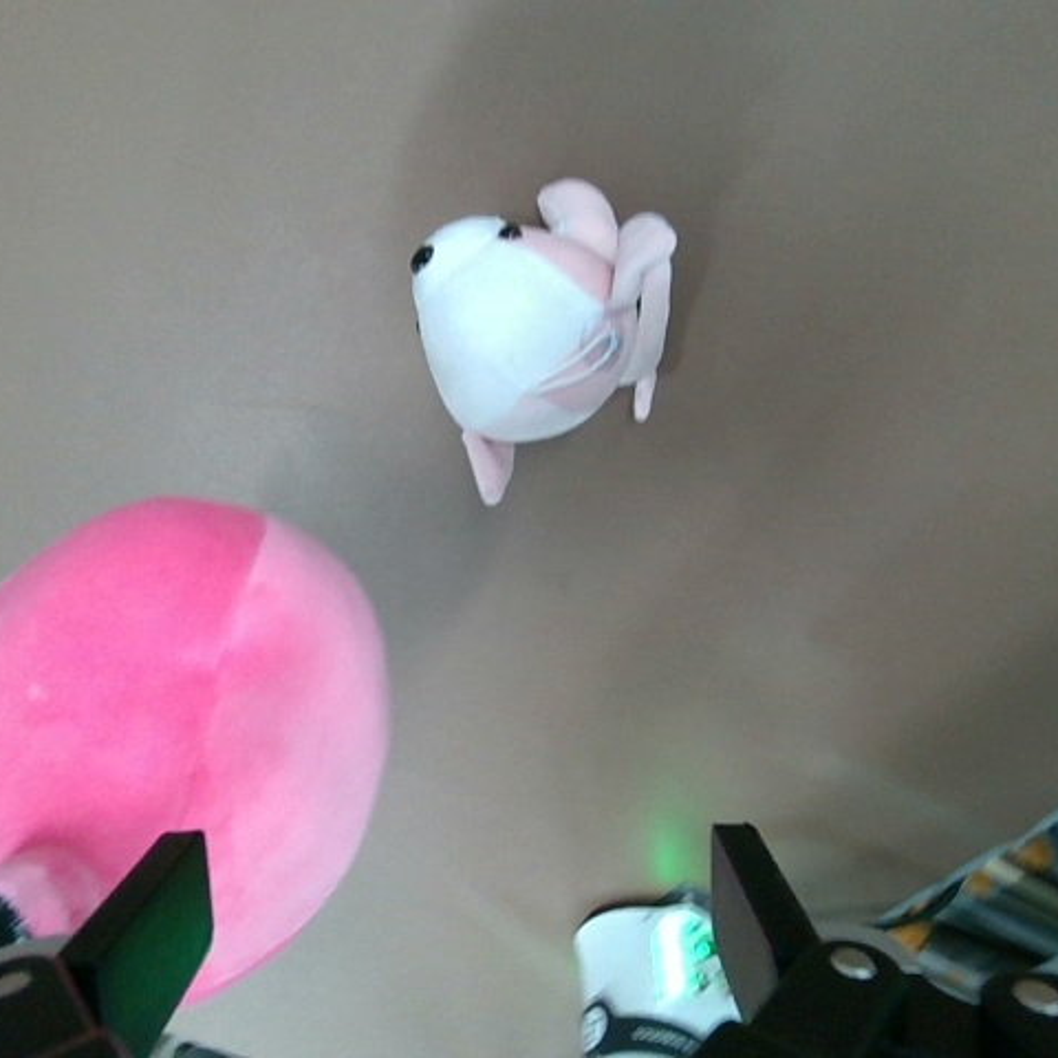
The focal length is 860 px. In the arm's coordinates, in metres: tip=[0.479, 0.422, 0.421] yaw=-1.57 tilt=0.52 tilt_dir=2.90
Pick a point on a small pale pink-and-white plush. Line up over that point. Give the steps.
Small pale pink-and-white plush: pixel (525, 331)
Spot straight below the gripper: (567, 315)
Error right in the image ≈ -0.018 m
Error up in the image ≈ -0.006 m
Image right, in the arm's axes = (cos(yaw), sin(yaw)) = (cos(-1.57), sin(-1.57)) = (0.001, -1.000)
Image up, in the arm's axes = (-sin(yaw), cos(yaw)) = (1.000, 0.001)
Move = error right × image right + error up × image up = -0.018 × (0.001, -1.000) + (-0.006) × (1.000, 0.001) = (-0.006, 0.018) m
Goal = tip + move = (0.479, 0.422) + (-0.006, 0.018) = (0.473, 0.440) m
Length of the move = √((-0.006)² + 0.018²) = 0.019 m
Already lined up (within 0.02 m)? 0.019 < 0.02, so yes
